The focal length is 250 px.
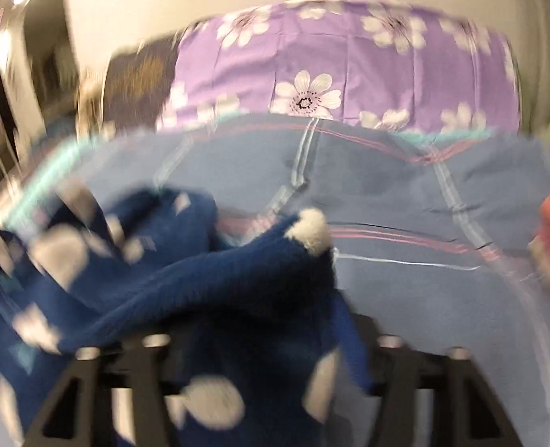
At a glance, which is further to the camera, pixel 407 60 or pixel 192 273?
pixel 407 60

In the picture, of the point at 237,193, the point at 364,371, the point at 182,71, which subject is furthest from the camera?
the point at 182,71

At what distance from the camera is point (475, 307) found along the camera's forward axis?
6.34 inches

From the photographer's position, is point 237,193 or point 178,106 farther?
point 178,106

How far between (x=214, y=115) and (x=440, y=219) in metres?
0.811

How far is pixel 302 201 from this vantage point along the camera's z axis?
1.213 ft

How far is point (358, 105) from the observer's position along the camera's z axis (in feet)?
2.343

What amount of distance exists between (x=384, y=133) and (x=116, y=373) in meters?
0.640

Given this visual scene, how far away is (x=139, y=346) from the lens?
0.068 m

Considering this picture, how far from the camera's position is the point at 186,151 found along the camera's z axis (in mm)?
569

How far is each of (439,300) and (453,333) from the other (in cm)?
3.5

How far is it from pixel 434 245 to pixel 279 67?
0.797 metres

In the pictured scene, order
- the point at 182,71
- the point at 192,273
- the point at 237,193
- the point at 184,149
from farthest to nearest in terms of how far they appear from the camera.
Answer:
the point at 182,71 > the point at 184,149 > the point at 237,193 > the point at 192,273

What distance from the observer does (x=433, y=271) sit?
0.674 ft

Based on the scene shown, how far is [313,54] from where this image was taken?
719mm

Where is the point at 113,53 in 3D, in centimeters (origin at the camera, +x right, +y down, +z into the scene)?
(-91.8, -98.7, 92.5)

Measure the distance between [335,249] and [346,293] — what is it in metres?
0.058

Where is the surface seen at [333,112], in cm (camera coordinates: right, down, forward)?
(19.1, -36.6, 74.1)

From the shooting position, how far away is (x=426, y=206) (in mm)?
381

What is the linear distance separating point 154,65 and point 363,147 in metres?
1.045

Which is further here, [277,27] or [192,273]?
[277,27]

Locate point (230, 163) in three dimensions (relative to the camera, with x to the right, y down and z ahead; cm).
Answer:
(-9.0, -12.3, 48.7)

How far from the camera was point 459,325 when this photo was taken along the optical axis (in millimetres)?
152
